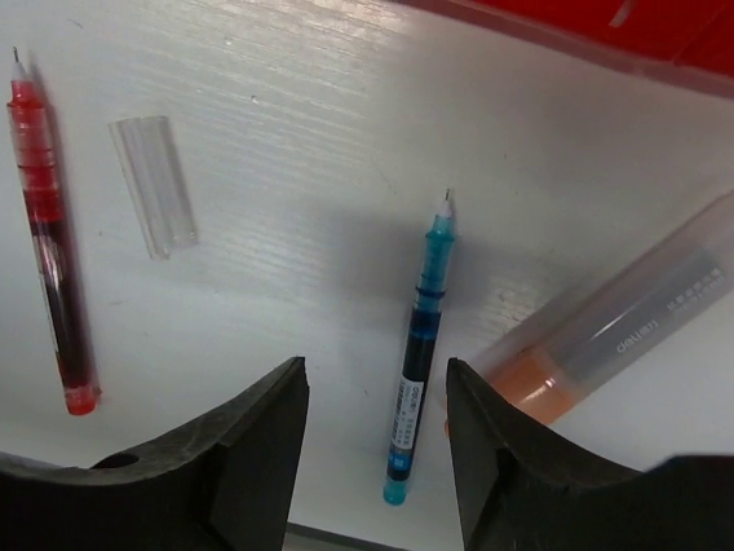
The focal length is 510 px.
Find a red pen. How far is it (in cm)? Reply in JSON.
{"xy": [26, 109], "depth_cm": 14.3}
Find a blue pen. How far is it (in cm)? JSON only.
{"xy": [425, 320], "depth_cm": 16.2}
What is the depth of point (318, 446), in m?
0.20
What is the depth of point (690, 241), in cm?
14.6
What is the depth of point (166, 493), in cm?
6.0
